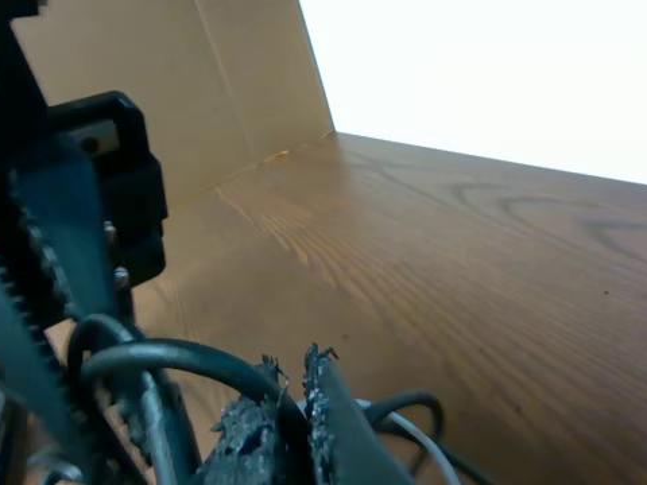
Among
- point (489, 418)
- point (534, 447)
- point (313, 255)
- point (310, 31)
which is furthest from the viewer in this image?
point (310, 31)

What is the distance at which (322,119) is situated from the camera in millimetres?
1084

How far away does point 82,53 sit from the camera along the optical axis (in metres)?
0.800

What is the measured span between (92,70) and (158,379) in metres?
0.917

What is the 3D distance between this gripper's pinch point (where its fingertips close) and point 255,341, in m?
0.389

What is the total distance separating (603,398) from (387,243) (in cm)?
29.8

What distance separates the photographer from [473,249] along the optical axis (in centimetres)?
50.7

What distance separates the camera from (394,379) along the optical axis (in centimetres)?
37.7

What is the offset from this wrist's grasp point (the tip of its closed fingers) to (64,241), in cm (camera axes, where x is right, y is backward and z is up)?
(-5.5, -0.8, 3.5)

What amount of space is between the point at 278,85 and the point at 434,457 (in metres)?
0.883

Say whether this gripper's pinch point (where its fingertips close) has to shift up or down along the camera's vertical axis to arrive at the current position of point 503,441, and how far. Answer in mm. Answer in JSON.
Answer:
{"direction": "down", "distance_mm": 100}

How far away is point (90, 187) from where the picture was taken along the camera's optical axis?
0.112 m

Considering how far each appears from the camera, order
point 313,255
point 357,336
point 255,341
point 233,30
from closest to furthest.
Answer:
point 357,336 < point 255,341 < point 313,255 < point 233,30

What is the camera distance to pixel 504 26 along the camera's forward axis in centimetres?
58.6

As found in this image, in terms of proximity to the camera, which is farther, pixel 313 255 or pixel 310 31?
pixel 310 31

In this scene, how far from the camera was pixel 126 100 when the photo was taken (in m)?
0.138

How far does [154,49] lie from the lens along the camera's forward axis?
86.0 centimetres

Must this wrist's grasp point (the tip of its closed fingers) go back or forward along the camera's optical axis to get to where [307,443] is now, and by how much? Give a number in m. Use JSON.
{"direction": "back", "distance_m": 0.028}

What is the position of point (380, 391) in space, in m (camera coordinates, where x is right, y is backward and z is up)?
(0.047, -0.370, -0.124)

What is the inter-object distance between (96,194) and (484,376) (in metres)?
0.330

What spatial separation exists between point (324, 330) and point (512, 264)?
20.5 cm

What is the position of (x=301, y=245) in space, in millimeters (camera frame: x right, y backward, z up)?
(-33, -631, -5)

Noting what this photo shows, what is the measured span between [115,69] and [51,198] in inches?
34.42

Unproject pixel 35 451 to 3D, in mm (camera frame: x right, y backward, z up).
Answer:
(-291, -414, -213)

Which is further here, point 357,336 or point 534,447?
point 357,336

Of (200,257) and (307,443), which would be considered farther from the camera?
(200,257)

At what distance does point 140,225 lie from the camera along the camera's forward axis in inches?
6.25
